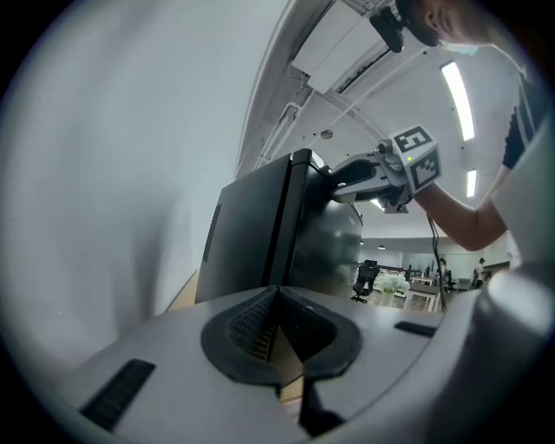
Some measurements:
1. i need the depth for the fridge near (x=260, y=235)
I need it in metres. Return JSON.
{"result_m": 0.212}
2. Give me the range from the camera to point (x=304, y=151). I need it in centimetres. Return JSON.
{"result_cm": 19.9}
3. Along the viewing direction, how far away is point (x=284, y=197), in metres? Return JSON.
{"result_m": 0.204}
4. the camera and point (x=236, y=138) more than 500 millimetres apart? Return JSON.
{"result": true}
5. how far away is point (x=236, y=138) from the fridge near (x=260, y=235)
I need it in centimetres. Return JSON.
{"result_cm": 129.7}
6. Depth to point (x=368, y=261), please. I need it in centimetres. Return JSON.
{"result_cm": 266.1}
